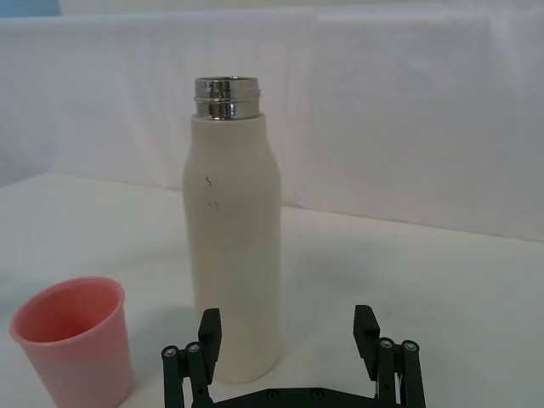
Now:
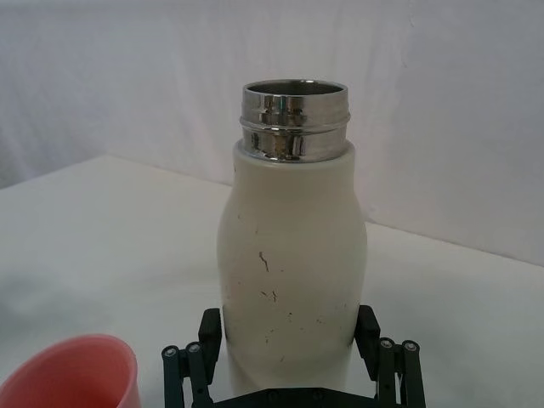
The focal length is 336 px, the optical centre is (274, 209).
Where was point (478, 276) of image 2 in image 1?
[382, 236]
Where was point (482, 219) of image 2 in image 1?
[382, 193]
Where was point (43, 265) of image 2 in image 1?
[3, 267]
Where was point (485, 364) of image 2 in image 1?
[385, 288]
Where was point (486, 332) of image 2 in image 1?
[387, 269]
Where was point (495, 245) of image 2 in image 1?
[394, 212]
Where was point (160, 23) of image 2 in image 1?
[102, 48]
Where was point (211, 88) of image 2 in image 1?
[153, 104]
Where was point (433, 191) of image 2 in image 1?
[344, 175]
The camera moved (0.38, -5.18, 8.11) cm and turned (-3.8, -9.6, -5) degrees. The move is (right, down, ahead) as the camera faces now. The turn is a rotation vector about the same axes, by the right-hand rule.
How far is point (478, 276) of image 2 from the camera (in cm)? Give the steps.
In image 1: (382, 236)
Lens distortion: small
With the camera's turn undone = (382, 236) rotated by (3.8, 9.6, 5) degrees = (446, 227)
Disparity in y = 227 - 276 = -49 px
Pixels from centre = 227 - 209 = 18 px
Depth = (focal length * move down - pixels from centre * move ahead) / disparity = (336 * (-5.18) - 18 * 8.11) / (-49) = (-1740.48 - 145.98) / (-49) = -1886.46 / (-49) = 38.5 cm
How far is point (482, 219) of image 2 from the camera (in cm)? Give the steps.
In image 1: (382, 193)
Lens distortion: small
With the camera's turn undone = (382, 193) rotated by (3.8, 9.6, 5) degrees = (451, 181)
Disparity in y = 181 - 219 = -38 px
Pixels from centre = 181 - 209 = -28 px
Depth = (focal length * move down - pixels from centre * move ahead) / disparity = (336 * (-5.18) - (-28) * 8.11) / (-38) = (-1740.48 - (-227.08)) / (-38) = -1513.4 / (-38) = 39.8 cm
